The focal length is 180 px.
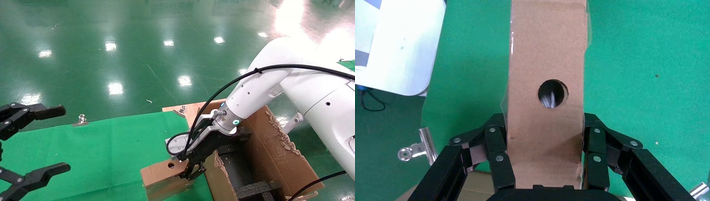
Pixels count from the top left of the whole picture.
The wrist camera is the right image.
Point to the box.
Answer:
(548, 62)

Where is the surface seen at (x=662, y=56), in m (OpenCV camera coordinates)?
(0.261, -0.094, 0.367)

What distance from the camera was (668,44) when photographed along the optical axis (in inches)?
14.44

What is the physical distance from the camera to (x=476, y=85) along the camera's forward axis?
1.230 ft

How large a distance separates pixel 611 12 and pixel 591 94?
172mm

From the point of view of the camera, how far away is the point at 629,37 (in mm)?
369

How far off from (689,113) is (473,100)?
0.44 m

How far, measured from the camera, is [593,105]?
14.59 inches

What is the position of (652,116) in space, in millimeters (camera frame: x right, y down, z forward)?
(239, 27, 365)

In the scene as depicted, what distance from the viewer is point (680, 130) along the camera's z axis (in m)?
0.36

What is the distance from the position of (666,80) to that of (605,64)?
0.13 meters

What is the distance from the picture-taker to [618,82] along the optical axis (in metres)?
0.37

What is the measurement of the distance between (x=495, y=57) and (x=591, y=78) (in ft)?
0.67

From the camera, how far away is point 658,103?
36.6cm

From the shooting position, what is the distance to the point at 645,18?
0.37m
